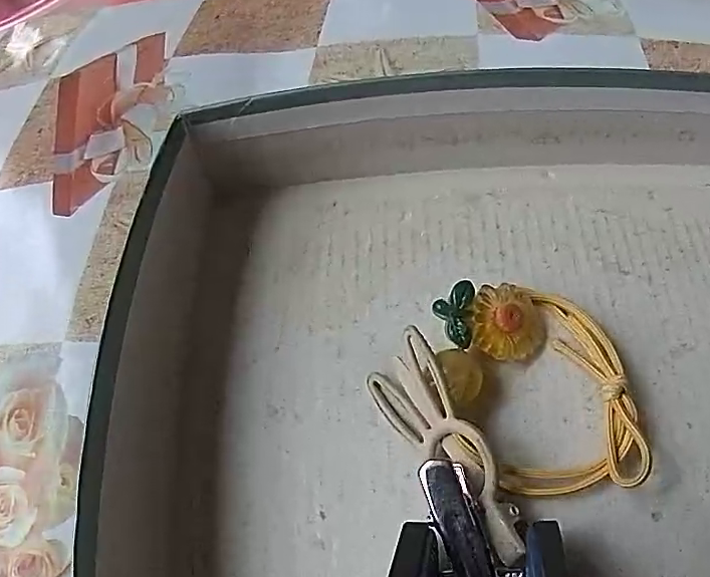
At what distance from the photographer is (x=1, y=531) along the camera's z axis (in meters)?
0.144

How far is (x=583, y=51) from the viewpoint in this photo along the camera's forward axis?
0.210 metres

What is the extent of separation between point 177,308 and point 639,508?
0.124m

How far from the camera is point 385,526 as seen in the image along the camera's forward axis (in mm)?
130

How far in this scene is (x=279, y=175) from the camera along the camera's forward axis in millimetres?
185

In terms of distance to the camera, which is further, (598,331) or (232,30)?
(232,30)

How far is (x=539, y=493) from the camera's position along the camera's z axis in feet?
0.410

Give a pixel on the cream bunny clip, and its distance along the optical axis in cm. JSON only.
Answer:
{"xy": [422, 399], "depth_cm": 14.0}

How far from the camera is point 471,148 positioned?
17.6 centimetres

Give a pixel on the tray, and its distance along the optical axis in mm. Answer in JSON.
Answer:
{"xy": [146, 339], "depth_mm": 144}

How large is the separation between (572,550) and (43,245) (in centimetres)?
18.7

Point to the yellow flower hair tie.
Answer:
(557, 399)

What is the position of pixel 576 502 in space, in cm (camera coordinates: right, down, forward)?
(4.8, 4.7, 12.4)

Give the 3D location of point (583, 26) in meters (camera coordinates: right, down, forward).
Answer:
(0.085, -0.107, 0.220)

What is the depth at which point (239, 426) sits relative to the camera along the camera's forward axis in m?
0.149

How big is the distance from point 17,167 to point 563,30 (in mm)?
219

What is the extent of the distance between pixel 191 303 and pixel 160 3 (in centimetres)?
18.9

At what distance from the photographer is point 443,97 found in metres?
0.163

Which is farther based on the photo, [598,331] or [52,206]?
[52,206]
